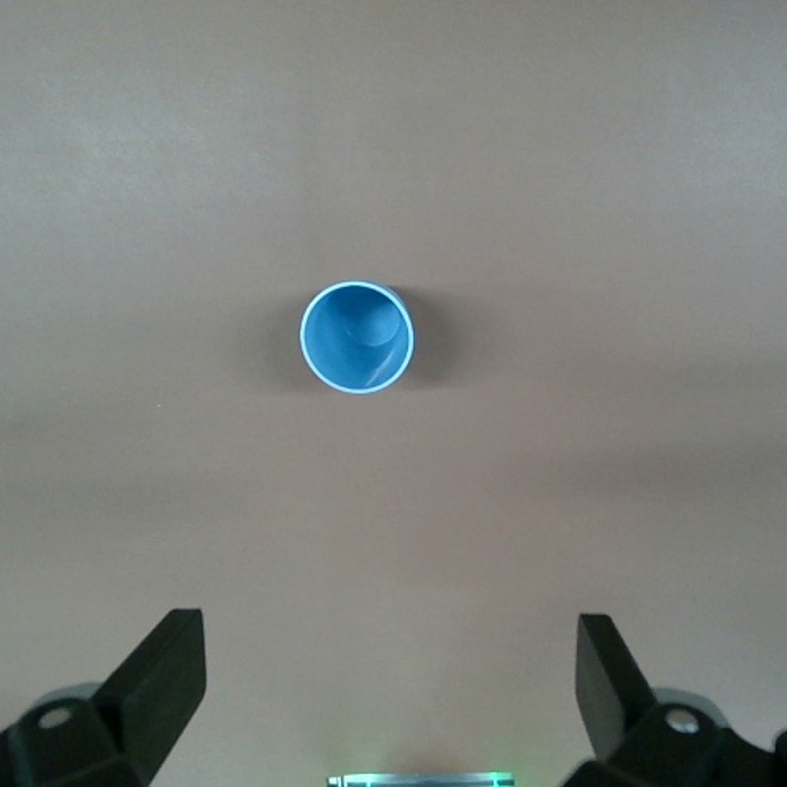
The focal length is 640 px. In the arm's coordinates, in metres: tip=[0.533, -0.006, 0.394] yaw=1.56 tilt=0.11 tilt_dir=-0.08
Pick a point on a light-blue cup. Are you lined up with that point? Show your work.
Light-blue cup: pixel (356, 328)
Going straight down, the gripper lands at: (424, 360)
Offset right in the image: about -0.058 m
Offset up in the image: about 0.028 m
Image right, in the arm's axes = (cos(yaw), sin(yaw)) = (cos(1.56), sin(1.56)) = (0.011, 1.000)
Image up, in the arm's axes = (-sin(yaw), cos(yaw)) = (-1.000, 0.011)
Move = offset right * image right + offset up * image up = -0.058 * (0.011, 1.000) + 0.028 * (-1.000, 0.011) = (-0.029, -0.058) m
Goal = tip + move = (0.533, -0.006) + (-0.029, -0.058) = (0.504, -0.064) m
Length of the move = sqrt((-0.029)^2 + (-0.058)^2) = 0.065 m
Lined up (within 0.02 m)? 0.065 >= 0.02, so no
